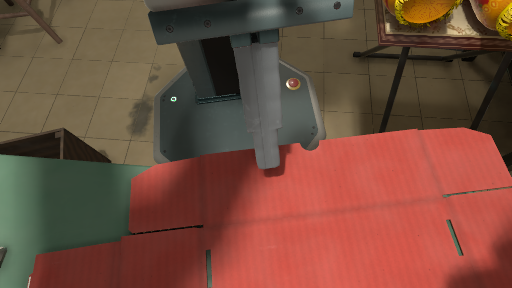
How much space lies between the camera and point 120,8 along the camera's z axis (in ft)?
4.949

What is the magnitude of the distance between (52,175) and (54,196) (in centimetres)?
2.5

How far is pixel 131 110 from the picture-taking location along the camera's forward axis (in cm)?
125.9

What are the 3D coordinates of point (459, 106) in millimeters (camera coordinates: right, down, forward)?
(849, -156, 1207)

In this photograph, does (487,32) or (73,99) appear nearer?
(487,32)

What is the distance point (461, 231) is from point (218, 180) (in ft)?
0.791

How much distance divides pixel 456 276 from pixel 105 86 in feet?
4.642

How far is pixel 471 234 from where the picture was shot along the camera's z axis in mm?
274

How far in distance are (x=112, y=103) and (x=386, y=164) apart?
1.256 meters

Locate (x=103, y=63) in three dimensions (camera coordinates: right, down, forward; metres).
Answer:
(-0.720, -0.380, 1.368)

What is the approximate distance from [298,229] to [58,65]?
153.5 cm

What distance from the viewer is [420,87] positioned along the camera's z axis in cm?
125.1

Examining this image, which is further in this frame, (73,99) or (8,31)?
(8,31)

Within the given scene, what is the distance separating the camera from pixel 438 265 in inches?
10.42

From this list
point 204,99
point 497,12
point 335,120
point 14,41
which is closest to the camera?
point 497,12

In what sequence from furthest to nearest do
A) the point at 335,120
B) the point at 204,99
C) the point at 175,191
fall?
the point at 335,120
the point at 204,99
the point at 175,191

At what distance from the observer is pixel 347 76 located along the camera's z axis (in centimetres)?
128.8

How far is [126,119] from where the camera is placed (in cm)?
124.2

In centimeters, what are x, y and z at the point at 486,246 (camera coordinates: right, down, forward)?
(21.5, 9.5, 26.9)

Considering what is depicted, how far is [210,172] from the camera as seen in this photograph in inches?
12.14

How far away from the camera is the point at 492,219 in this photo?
0.915ft

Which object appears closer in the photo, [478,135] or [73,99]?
[478,135]

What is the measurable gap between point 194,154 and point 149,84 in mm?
599
